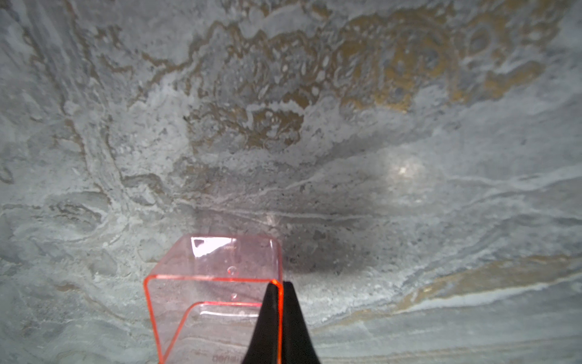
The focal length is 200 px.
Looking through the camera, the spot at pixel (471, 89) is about 6 centimetres away.
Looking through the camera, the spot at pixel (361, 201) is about 8 centimetres away.
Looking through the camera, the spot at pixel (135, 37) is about 8 centimetres away.
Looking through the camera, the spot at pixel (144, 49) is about 8 centimetres away.
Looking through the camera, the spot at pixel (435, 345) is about 10 centimetres away.
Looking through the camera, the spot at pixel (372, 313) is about 10 centimetres away.
